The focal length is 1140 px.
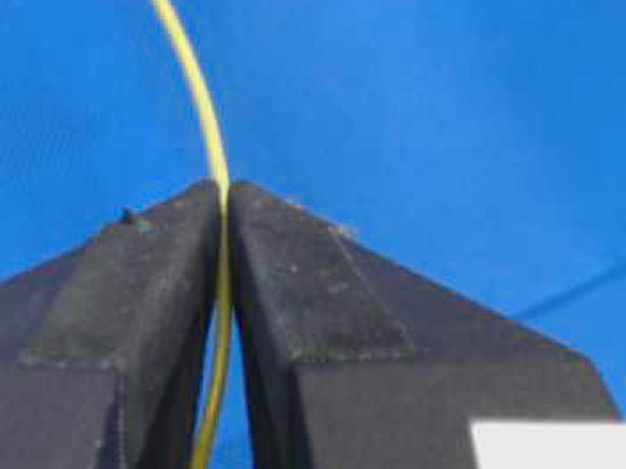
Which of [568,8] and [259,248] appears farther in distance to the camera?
[568,8]

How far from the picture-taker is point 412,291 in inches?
3.93

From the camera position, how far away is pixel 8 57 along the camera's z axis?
22.4cm

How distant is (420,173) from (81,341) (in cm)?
16.4

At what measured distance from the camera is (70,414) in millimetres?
70

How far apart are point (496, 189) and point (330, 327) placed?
159 mm

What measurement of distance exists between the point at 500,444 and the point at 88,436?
2.5 cm

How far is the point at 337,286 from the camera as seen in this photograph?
10.1 cm

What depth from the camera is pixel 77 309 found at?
9.0 cm

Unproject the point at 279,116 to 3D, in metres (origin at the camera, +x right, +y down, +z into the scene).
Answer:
(-0.007, -0.024, 0.235)

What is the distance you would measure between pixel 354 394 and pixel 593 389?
1.5cm

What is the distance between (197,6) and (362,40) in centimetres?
3.6

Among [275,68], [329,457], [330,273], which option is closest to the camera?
[329,457]

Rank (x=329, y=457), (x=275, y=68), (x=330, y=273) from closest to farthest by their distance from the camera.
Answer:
(x=329, y=457) → (x=330, y=273) → (x=275, y=68)

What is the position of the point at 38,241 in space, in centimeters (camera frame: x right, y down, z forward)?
(-5.3, 0.2, 21.8)

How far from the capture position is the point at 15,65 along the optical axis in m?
0.224

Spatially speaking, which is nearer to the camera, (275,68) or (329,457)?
(329,457)

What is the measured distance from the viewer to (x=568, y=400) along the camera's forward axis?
0.074 metres

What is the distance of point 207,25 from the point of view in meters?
0.235

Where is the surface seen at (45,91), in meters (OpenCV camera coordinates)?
(-0.054, -0.029, 0.225)

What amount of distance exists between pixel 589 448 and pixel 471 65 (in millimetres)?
185

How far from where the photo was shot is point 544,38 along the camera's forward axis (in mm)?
253

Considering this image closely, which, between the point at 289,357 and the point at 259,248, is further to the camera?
the point at 259,248
